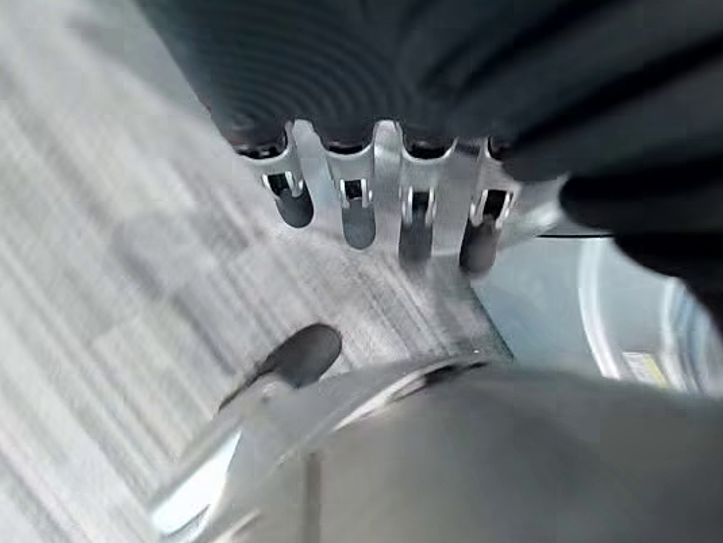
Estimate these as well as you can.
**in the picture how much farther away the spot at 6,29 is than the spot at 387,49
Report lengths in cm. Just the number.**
48.4

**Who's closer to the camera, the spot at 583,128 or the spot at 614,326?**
spot at 583,128

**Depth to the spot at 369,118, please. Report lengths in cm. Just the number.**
7.8

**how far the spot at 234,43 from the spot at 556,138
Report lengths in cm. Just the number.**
5.1

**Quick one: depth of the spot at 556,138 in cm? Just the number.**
6.3

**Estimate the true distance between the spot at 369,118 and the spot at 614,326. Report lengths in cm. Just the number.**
41.8

